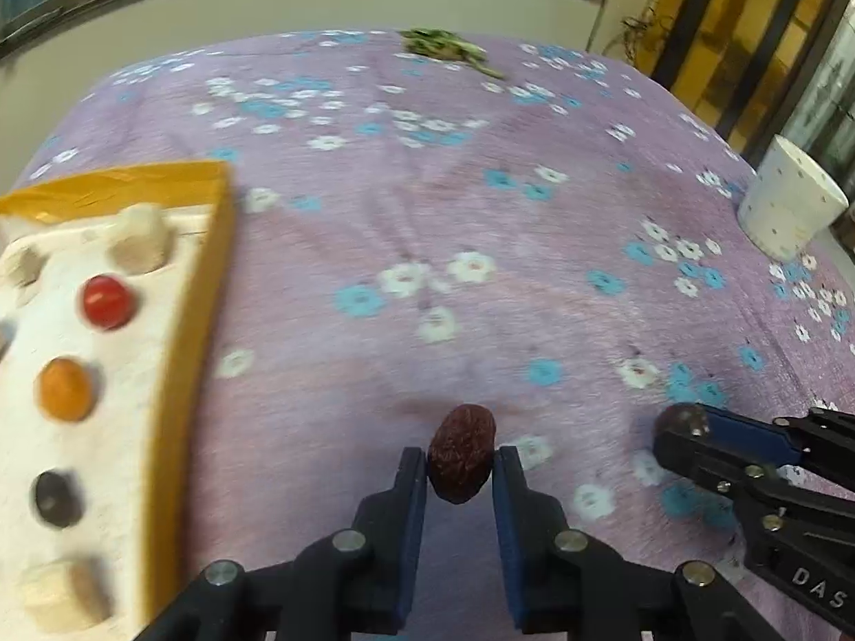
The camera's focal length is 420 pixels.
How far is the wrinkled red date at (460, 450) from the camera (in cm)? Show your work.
Actual size ~ 3.0 cm
Endpoints: (454, 502), (466, 404)
Size in the image = sqrt((466 - 454)**2 + (502 - 404)**2) = 99 px
Distance from the camera = focal length * actual size / size in the image = 420 * 3.0 / 99 = 12.7 cm
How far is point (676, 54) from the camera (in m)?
1.048
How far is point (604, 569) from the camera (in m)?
0.065
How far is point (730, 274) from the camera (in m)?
0.297
